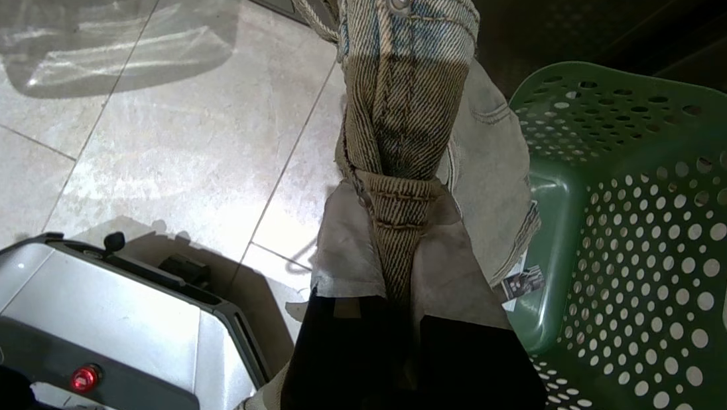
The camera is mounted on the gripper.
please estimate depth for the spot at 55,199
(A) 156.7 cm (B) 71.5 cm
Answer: (B) 71.5 cm
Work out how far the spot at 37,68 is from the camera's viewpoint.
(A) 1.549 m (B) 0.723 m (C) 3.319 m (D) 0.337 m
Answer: (B) 0.723 m
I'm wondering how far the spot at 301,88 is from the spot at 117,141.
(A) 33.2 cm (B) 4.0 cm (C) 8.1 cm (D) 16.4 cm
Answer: (A) 33.2 cm
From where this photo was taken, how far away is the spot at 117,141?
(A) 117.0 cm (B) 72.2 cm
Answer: (B) 72.2 cm
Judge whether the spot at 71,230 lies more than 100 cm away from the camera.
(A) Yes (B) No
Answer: (B) No
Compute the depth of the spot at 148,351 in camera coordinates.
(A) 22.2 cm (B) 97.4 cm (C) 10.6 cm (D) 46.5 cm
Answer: (D) 46.5 cm
